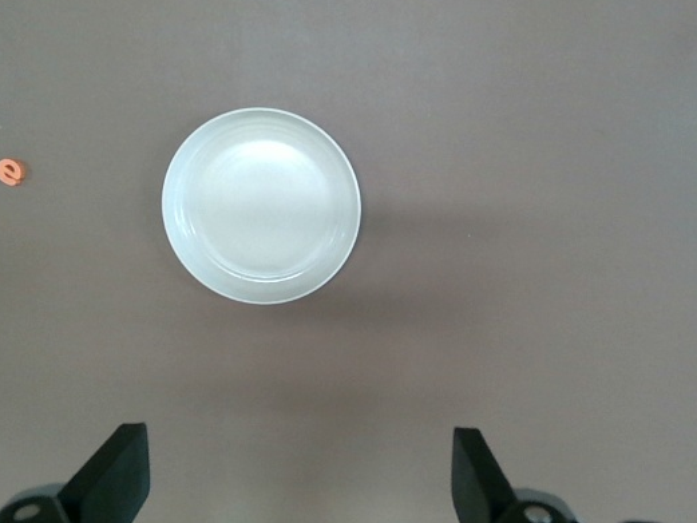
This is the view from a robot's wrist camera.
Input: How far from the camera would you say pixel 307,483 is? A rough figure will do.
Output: around 25 in
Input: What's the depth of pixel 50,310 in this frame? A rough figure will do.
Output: around 22 in
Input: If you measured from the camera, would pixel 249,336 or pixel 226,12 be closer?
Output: pixel 226,12
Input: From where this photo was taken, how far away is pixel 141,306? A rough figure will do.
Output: around 22 in
